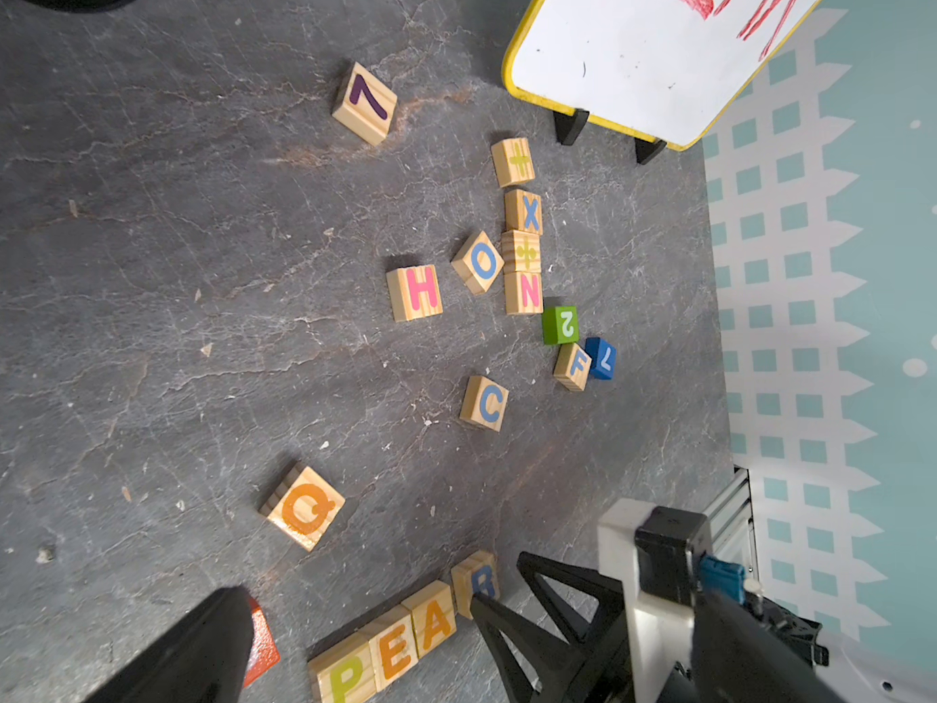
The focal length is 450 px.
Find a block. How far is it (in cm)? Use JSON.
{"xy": [368, 104], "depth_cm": 26.5}
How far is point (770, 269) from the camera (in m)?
0.635
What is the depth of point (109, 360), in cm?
19.2
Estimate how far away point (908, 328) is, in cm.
53.6
